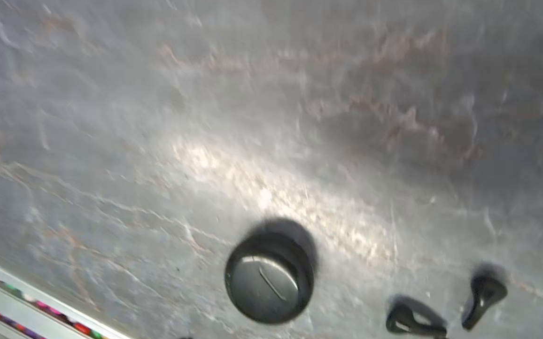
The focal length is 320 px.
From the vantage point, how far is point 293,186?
168mm

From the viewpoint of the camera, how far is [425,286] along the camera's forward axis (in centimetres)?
16.0

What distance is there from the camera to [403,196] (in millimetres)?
152

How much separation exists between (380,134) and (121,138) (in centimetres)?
14.4

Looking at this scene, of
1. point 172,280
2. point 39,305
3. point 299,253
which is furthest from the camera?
point 39,305

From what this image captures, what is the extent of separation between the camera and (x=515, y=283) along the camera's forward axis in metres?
0.146

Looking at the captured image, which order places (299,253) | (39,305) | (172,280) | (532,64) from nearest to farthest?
(532,64), (299,253), (172,280), (39,305)

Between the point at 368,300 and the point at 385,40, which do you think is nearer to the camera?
the point at 385,40

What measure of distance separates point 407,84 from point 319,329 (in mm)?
138

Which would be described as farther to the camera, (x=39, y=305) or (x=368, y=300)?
(x=39, y=305)

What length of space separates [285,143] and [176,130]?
61 millimetres

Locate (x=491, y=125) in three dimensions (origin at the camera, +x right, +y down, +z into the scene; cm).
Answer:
(10.1, -1.9, 13.3)

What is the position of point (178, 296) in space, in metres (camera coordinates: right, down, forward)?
(-0.058, 0.077, 0.209)

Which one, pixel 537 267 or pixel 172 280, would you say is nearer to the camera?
pixel 537 267

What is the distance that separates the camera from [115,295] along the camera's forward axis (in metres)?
0.224

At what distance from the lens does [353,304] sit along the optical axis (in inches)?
6.87

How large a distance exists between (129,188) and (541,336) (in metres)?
0.241

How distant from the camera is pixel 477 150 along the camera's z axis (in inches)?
5.41

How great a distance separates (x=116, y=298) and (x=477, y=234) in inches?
8.90

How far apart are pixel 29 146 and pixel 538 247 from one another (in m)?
0.290

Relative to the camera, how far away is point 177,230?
197 mm

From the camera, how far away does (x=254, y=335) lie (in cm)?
20.0

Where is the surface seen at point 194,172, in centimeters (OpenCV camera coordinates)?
(-4.2, 0.2, 18.4)
